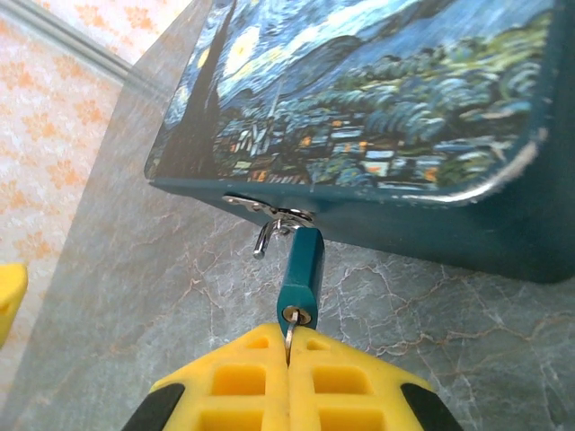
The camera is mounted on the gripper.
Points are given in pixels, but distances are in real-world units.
pixel [242, 43] distance from pixel [87, 196] = 54.4 centimetres
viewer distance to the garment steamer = no garment steamer in view
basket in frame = no
